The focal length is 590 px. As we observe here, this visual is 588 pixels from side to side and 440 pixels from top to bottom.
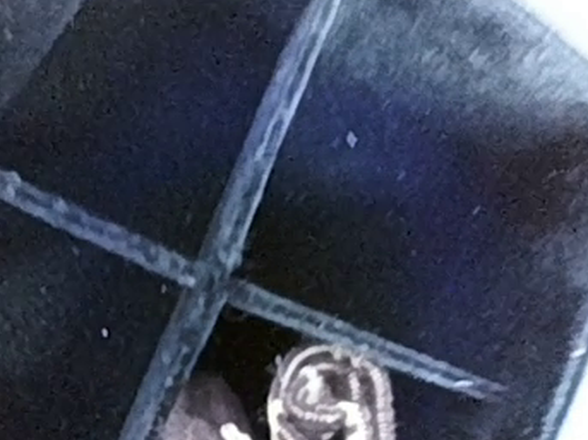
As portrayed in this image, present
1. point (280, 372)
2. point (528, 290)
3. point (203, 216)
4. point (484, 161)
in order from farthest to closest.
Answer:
point (484, 161) > point (203, 216) > point (528, 290) > point (280, 372)

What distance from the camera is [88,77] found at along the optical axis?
16.4cm

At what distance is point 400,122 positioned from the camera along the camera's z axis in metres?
0.190

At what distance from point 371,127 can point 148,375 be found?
0.336ft

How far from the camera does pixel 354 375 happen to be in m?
0.128

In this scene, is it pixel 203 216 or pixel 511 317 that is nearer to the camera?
pixel 511 317

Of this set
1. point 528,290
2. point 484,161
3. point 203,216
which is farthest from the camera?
point 484,161

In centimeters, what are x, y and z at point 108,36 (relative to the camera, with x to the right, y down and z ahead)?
(-5.5, -5.6, 16.6)

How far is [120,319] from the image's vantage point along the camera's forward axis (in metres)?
0.162

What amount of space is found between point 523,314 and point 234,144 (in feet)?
0.313

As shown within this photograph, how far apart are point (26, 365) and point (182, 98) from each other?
0.091m

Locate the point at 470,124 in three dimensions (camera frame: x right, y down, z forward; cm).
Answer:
(5.7, -3.2, 18.4)

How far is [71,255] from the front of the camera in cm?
16.0

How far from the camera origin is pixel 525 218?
0.167m

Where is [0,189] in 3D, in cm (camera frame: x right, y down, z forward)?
(-5.9, -0.7, 10.9)

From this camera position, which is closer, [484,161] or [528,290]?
[528,290]

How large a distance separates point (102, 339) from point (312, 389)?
0.069 m

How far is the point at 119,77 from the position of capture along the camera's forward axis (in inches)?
6.56

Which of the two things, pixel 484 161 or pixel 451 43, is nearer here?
pixel 451 43

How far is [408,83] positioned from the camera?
0.179m

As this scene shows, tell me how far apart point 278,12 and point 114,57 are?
0.050m

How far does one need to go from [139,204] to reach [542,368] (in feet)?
0.383

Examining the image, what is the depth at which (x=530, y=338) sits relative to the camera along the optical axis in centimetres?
13.8
